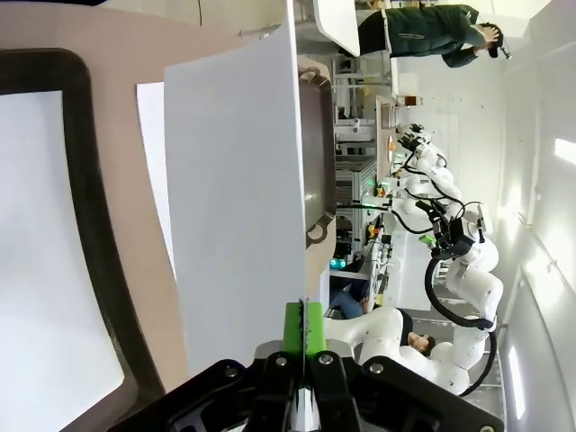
what depth is pixel (518, 302) at
In meters, please. Roughly is fine. Just the number. 3.54
Could you figure out which of pixel (274, 396) and pixel (555, 138) is farther away? pixel (555, 138)
Under 0.7 metres from the camera, pixel (154, 157)? (Y/N) Y.
